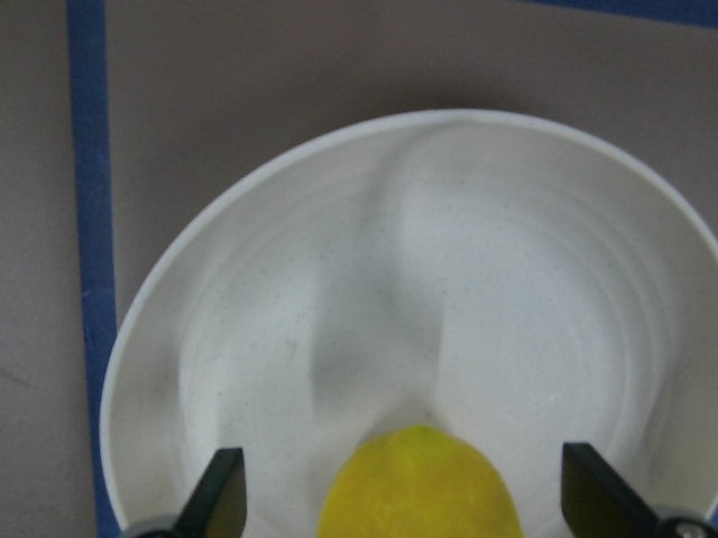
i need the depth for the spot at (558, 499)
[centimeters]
19.6 centimeters.

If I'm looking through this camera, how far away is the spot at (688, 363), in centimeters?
17.3 centimeters.

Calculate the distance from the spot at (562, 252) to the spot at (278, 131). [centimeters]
9.6 centimeters.

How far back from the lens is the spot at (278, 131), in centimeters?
15.3 centimeters.

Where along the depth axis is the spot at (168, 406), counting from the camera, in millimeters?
163 millimeters.

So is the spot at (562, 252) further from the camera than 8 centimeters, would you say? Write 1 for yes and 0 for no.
1

